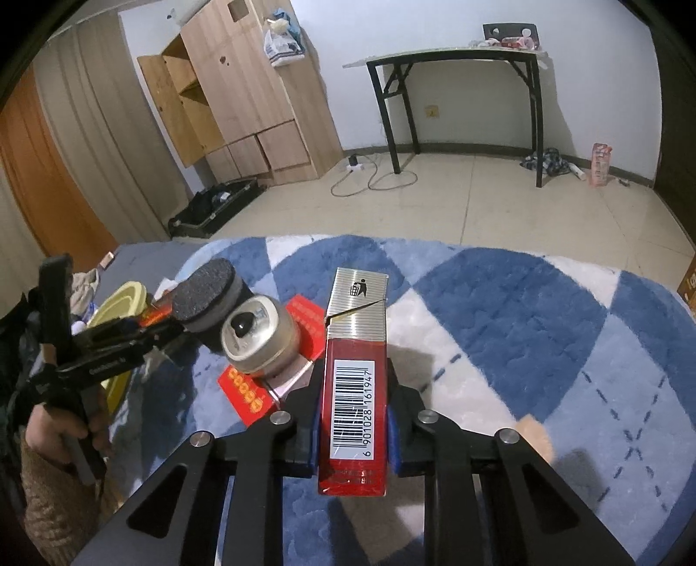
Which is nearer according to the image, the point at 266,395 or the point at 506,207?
the point at 266,395

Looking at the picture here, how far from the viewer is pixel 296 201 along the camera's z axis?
5.174 ft

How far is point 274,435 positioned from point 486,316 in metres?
0.148

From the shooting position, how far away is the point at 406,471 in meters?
0.063

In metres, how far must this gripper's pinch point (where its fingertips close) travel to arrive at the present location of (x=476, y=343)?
0.080

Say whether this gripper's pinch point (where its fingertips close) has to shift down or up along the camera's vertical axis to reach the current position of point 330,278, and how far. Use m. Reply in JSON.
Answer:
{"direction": "up", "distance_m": 0.052}

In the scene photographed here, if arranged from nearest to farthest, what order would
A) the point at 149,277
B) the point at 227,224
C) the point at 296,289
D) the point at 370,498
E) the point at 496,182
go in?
the point at 370,498 < the point at 296,289 < the point at 149,277 < the point at 496,182 < the point at 227,224

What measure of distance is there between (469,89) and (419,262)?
5.766 feet

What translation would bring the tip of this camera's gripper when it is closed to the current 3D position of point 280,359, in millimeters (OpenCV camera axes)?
(-42, 0, 18)

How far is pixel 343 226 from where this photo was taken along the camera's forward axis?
1230 millimetres

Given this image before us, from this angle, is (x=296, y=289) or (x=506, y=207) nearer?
(x=296, y=289)

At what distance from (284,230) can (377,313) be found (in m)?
1.361

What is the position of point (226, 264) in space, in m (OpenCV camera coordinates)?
(-0.102, -0.027, 0.200)

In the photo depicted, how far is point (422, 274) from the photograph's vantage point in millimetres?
207

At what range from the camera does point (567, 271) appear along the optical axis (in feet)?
0.499

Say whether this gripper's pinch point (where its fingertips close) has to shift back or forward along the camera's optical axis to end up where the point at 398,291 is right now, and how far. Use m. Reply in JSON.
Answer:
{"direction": "forward", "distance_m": 0.075}

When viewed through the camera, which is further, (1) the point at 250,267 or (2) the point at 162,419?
(1) the point at 250,267

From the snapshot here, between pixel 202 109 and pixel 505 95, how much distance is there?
95.23 inches

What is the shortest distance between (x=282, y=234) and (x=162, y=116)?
155.2 centimetres

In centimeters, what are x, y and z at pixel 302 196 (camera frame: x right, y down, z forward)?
(-31.3, -64.7, 160.7)

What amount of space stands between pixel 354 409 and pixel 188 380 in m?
0.215

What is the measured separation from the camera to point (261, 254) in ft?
0.991

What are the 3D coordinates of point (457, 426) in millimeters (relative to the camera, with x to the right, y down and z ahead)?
(32, 39, 69)

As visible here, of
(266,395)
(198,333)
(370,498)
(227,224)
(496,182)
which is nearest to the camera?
(370,498)

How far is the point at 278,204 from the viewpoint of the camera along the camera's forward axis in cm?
163.2

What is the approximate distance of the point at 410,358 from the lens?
6.35 inches

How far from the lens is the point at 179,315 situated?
0.597 ft
